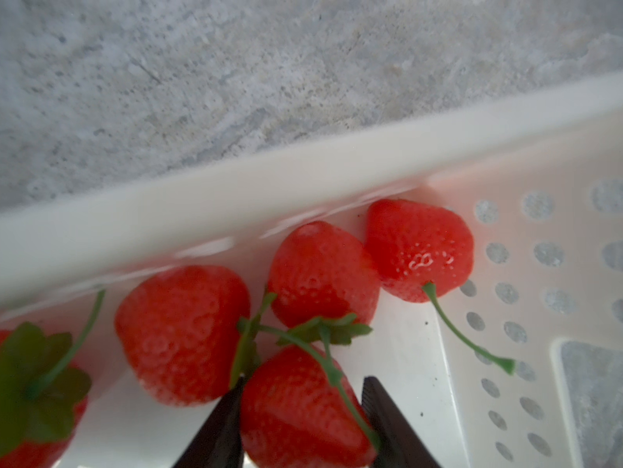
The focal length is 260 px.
How far is the spot at (386, 327) located from the spot at (13, 188) (metres)? Reply in plain English.
Close to 0.151 m.
At what distance from the camera does the spot at (160, 364) appear (metres)? Reply in plain English.
0.072 m, roughly.
Depth reading at the spot at (39, 176) (metres)? Reply in plain English.
0.086 m or so.
Report the depth value at the spot at (386, 327). In metres, please. Reply in plain English.
It's 0.125 m away.
If you stretched a string from the spot at (298, 306) straight to the spot at (39, 176), how long would it be (metres)? Reply in plain English.
It's about 0.096 m.
